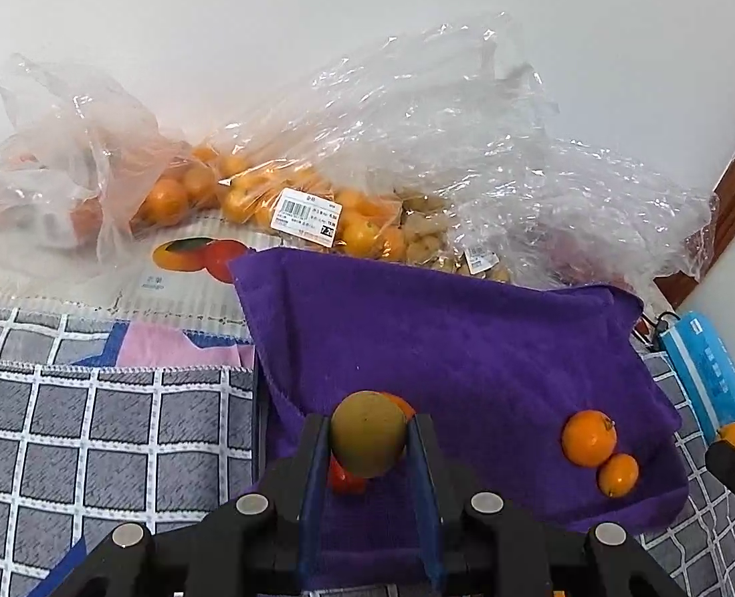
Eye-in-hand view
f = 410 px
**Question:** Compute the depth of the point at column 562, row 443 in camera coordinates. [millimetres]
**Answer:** The camera sees the point at column 562, row 443 at a depth of 263mm.

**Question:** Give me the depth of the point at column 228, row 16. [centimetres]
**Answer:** Relative to the camera, the point at column 228, row 16 sits at a depth of 28cm.

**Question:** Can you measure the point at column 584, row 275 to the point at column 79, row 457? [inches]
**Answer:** A string stretched from the point at column 584, row 275 to the point at column 79, row 457 would measure 18in.

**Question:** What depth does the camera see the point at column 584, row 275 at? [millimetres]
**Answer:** Relative to the camera, the point at column 584, row 275 sits at a depth of 388mm.

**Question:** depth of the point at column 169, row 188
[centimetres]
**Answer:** The camera is separated from the point at column 169, row 188 by 31cm.

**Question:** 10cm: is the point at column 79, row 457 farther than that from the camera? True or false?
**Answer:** True.

